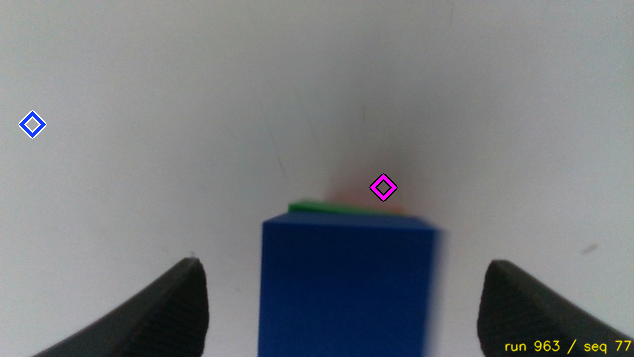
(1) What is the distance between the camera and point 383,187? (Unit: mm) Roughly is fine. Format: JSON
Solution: {"estimate_mm": 272}
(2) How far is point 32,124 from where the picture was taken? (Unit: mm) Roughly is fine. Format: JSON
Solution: {"estimate_mm": 284}
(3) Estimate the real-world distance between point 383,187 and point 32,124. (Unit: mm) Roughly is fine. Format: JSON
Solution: {"estimate_mm": 224}
